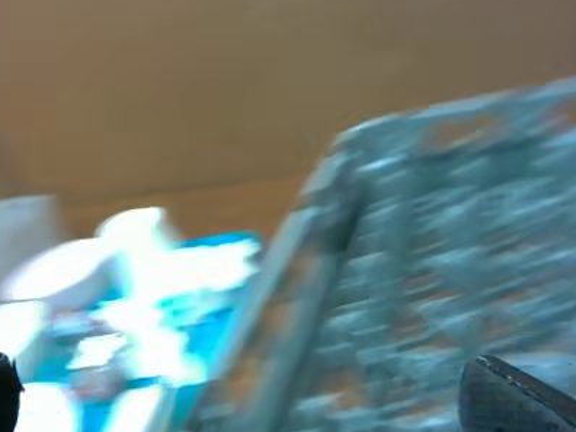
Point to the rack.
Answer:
[534,237]

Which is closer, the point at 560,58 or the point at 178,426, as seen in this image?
the point at 178,426

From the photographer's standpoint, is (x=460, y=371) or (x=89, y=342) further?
(x=89, y=342)

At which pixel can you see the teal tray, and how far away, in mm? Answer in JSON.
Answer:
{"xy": [195, 333], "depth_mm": 419}

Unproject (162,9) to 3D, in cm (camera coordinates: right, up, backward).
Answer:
(-17.4, 28.6, -63.0)

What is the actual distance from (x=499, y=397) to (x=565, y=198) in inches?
13.50

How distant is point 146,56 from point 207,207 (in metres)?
0.24

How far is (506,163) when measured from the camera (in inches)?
16.47

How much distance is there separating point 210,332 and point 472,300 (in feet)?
0.70

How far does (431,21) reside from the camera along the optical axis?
20.98 inches

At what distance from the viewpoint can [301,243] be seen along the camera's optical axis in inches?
13.07

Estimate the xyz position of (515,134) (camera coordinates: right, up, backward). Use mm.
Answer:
(189, 68, -413)

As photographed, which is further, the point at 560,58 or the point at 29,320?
the point at 560,58

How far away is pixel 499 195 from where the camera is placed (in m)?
0.41

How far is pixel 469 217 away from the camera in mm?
403

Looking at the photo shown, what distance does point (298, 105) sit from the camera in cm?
63.9

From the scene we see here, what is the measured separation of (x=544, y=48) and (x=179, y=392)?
49.0cm

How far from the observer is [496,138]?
42.0 cm

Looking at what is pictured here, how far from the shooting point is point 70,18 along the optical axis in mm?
682
